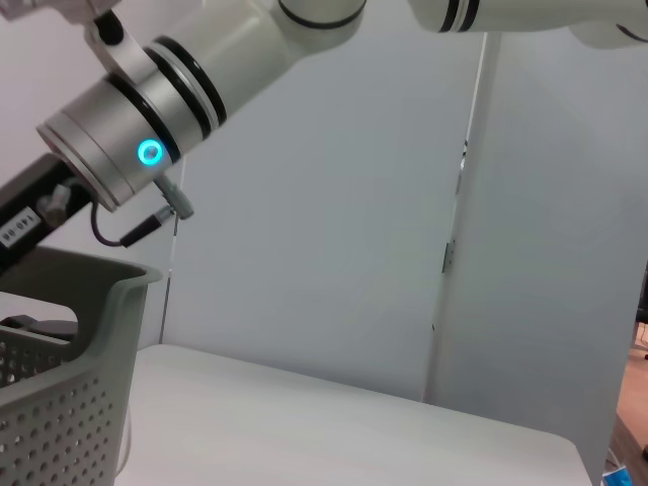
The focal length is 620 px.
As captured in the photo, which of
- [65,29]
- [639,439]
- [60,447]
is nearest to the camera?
[60,447]

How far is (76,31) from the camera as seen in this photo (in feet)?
2.162

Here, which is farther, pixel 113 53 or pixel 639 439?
pixel 639 439

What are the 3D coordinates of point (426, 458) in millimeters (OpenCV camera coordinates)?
(114, 223, 655)

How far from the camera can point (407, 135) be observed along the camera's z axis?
0.867 meters

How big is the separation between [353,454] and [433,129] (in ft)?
1.499

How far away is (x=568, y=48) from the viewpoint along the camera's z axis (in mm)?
833

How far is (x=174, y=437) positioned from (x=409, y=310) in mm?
394

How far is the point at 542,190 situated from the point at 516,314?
0.572 feet

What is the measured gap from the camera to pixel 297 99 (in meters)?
0.887

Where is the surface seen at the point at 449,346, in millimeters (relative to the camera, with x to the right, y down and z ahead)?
(186, 141, 878)

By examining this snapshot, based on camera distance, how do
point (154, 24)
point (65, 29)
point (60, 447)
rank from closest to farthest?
point (60, 447) < point (65, 29) < point (154, 24)

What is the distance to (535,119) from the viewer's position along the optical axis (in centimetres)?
84.6

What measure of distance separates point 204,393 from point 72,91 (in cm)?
37.3

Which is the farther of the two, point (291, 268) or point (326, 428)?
point (291, 268)

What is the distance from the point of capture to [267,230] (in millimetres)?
902

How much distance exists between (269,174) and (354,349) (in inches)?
11.14

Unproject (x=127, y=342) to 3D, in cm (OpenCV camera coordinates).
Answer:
(-10.8, 5.4, 35.0)

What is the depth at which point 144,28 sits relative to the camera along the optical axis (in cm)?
77.9

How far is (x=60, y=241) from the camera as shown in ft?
2.232

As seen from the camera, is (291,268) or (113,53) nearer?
(113,53)

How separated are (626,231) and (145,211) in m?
0.652

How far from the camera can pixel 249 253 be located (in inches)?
35.73
